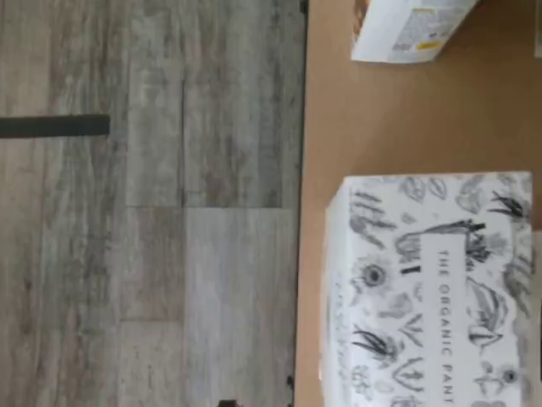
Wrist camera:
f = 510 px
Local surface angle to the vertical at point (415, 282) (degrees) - 83°
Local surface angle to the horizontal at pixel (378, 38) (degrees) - 88°
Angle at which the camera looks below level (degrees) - 84°
